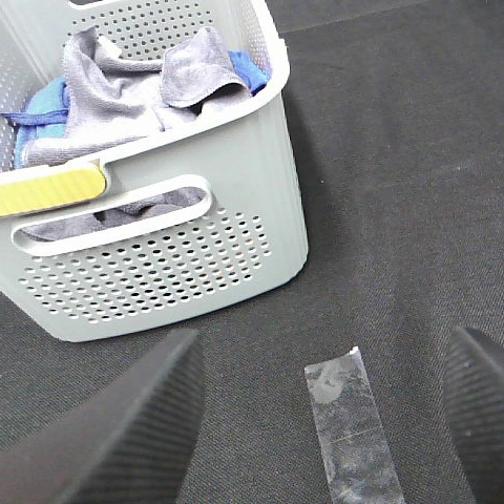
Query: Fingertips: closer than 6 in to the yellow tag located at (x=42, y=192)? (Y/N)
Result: N
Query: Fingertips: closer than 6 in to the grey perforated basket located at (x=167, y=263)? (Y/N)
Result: N
